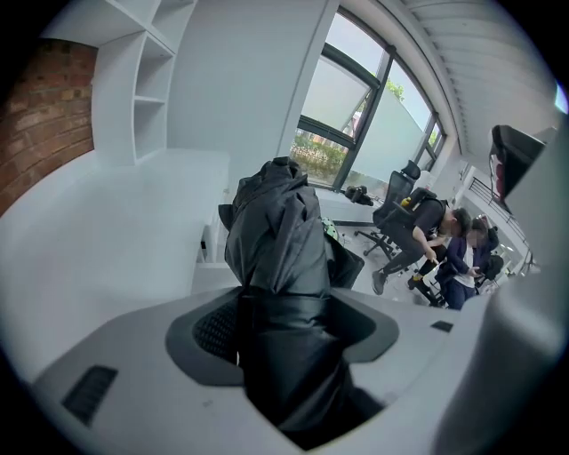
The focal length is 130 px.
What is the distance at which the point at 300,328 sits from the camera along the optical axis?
71mm

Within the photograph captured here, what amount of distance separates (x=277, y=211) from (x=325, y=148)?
1.655 m

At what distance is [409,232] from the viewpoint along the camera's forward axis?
104.6cm

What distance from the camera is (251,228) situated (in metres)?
0.094

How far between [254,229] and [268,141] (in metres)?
1.069

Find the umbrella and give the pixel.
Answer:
(277, 240)

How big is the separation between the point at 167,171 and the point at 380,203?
8.716 ft

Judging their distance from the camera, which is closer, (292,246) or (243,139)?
(292,246)

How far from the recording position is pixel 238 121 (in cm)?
76.7

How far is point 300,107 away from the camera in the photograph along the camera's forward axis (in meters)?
0.821

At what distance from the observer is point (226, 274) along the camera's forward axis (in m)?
0.304

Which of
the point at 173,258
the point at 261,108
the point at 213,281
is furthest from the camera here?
the point at 261,108

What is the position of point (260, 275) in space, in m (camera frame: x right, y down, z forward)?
(-0.016, 0.033, 0.084)

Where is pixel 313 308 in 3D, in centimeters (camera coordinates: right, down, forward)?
(1.8, 5.5, 7.8)

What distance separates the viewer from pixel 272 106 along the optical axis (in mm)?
763

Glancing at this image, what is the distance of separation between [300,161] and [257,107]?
0.792 meters

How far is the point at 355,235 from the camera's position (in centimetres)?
179.5

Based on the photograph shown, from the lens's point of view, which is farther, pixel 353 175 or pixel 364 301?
pixel 353 175
